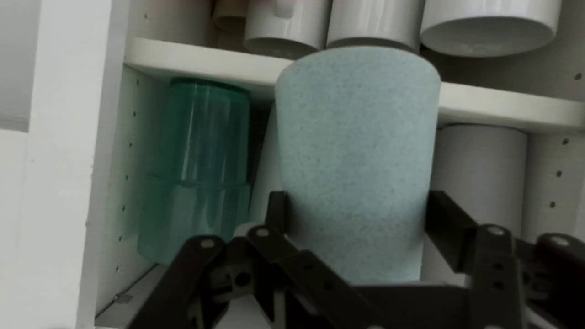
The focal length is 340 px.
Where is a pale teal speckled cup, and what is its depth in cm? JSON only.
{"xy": [358, 92], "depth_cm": 13.6}
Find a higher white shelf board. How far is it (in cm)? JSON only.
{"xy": [531, 113], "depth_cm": 23.6}
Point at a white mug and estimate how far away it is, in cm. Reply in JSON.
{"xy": [287, 23], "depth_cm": 36.2}
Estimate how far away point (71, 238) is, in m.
0.193
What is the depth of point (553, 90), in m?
0.272
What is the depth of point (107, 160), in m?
0.204
